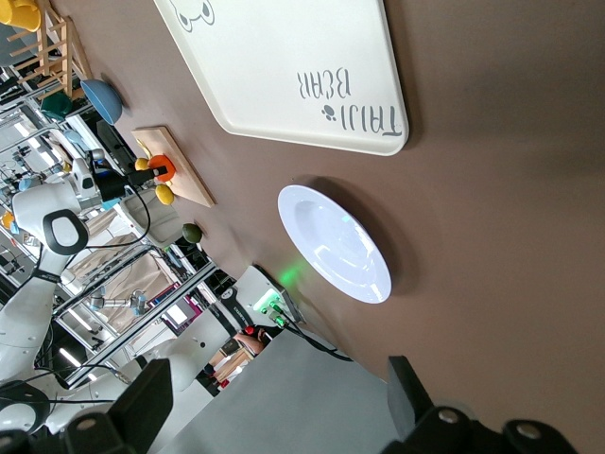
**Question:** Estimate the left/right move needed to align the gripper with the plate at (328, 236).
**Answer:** About 2.1 in to the right, I think.

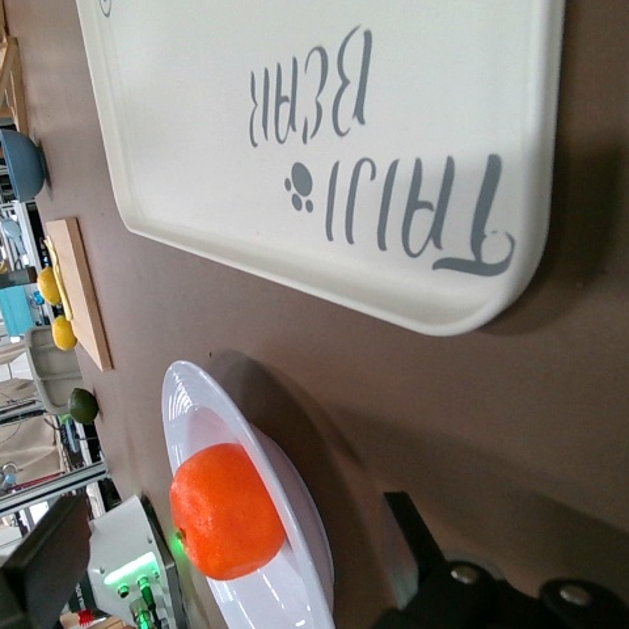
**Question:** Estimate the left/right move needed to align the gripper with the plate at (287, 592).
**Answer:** About 0.9 in to the right, I think.

